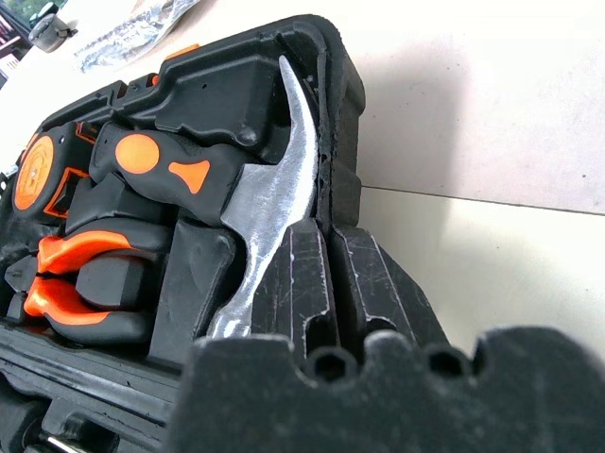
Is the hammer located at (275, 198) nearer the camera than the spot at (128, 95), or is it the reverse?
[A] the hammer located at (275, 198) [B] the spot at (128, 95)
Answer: A
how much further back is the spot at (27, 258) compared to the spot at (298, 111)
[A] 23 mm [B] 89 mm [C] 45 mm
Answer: B
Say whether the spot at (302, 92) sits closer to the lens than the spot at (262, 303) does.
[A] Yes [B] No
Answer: B
